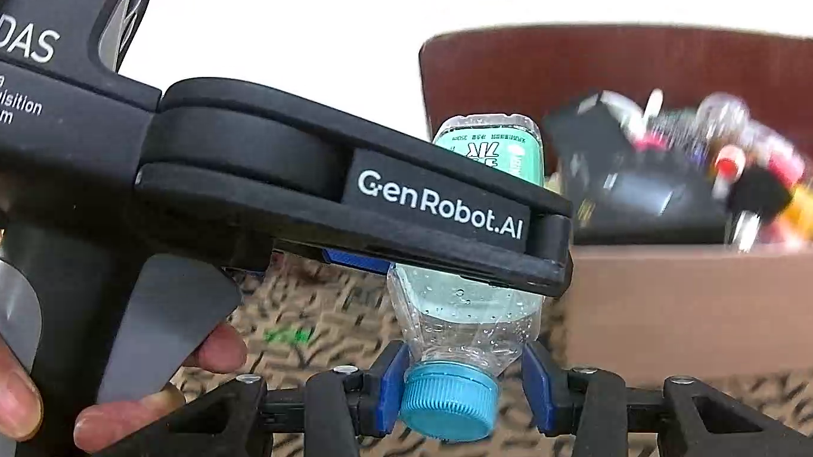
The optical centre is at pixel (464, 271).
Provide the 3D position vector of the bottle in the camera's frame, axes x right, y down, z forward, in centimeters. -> 0.1, 1.4, 12.2
